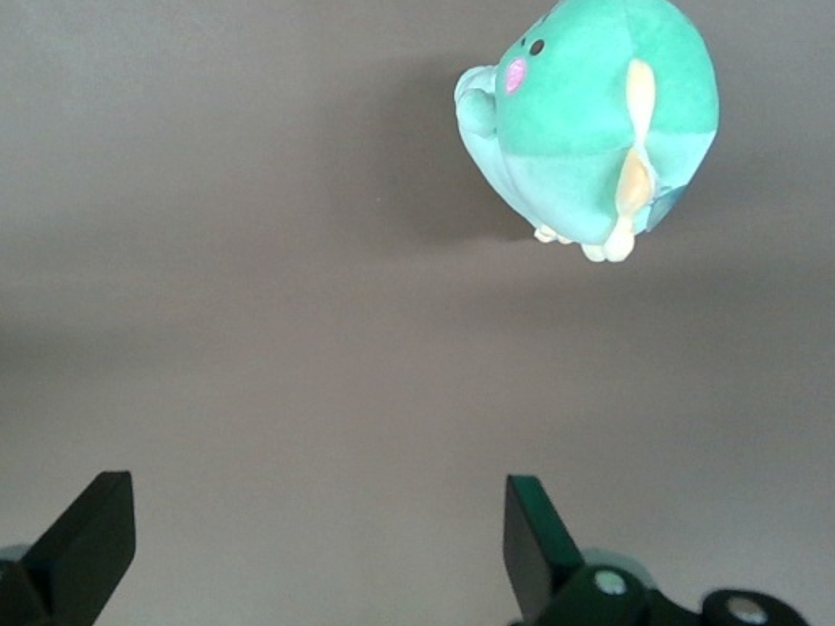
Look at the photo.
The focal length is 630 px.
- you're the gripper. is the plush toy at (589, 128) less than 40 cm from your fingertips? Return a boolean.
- true
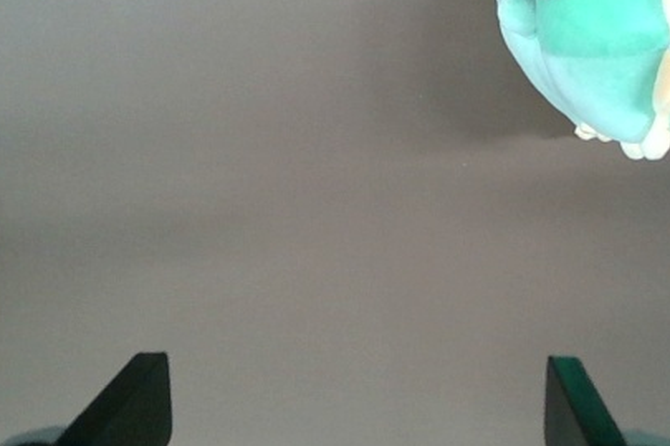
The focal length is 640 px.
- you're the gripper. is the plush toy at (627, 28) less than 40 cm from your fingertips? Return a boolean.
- true
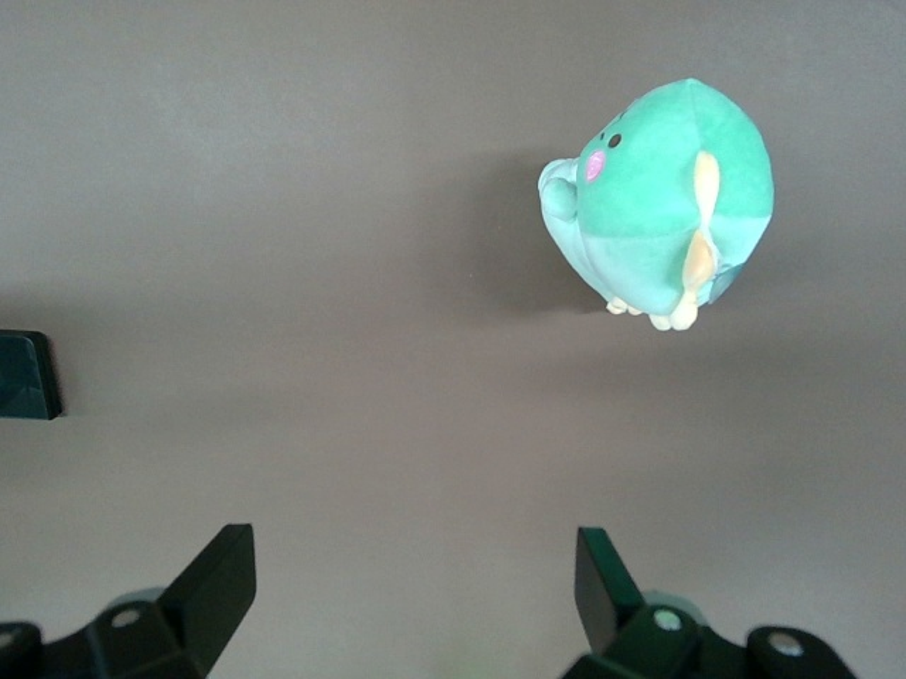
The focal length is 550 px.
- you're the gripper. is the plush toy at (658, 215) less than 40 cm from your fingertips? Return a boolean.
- true
